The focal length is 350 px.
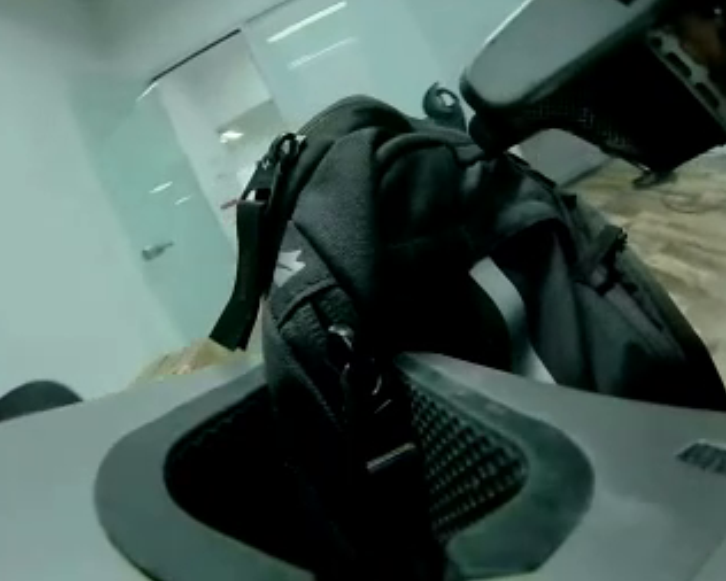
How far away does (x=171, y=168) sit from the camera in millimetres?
2672

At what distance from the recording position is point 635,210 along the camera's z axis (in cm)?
194.6

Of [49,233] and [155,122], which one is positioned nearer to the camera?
[49,233]

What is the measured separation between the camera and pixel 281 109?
2.672 m

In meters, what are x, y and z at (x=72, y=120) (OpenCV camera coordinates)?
(-2.007, -1.034, 1.713)

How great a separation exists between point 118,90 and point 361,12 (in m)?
2.293

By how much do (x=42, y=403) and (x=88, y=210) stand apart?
77.22 inches

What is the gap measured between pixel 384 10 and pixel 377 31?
0.220 meters

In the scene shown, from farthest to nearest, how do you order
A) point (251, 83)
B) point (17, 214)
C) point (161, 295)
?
point (251, 83) → point (161, 295) → point (17, 214)

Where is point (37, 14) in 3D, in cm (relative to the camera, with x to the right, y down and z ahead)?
(-247.8, -186.5, 139.5)

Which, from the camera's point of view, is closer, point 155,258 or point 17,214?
point 17,214

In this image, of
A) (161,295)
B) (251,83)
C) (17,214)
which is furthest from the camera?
(251,83)

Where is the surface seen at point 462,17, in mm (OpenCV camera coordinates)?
(983, -2425, 2459)

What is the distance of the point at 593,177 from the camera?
104.18 inches

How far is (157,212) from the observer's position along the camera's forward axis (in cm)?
240.7

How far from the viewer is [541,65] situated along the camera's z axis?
0.097 m

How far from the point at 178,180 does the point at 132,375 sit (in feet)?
5.775

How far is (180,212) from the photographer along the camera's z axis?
2.680 metres

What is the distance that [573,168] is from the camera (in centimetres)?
276.9

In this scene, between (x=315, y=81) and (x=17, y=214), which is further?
(x=315, y=81)

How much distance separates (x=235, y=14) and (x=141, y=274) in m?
2.414

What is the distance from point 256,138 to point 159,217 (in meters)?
1.379

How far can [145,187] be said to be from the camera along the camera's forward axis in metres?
2.336
